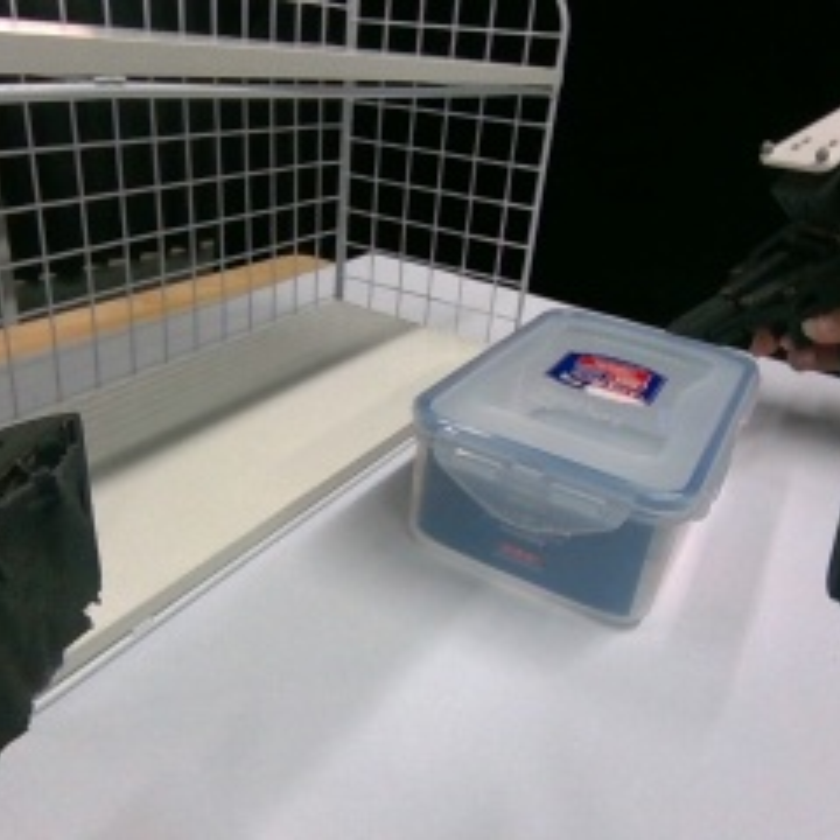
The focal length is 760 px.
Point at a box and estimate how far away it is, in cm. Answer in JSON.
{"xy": [575, 456], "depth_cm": 30.0}
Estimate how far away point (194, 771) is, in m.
0.234
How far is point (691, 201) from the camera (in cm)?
82.5
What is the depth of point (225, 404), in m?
0.426
